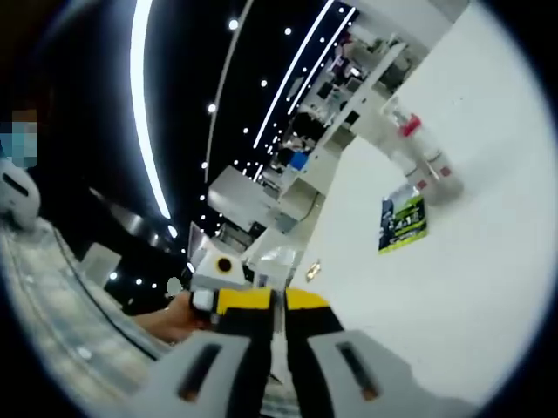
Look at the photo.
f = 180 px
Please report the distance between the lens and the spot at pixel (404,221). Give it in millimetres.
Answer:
285 millimetres.
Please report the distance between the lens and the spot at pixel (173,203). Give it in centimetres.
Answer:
375.2 centimetres.
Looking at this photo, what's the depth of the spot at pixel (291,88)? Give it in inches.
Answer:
207.7 inches.
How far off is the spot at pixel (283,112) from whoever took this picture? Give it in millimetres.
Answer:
5663 millimetres.
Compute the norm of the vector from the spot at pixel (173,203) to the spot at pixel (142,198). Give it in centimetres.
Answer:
116.5 centimetres.
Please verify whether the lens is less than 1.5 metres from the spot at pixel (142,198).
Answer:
Nope.
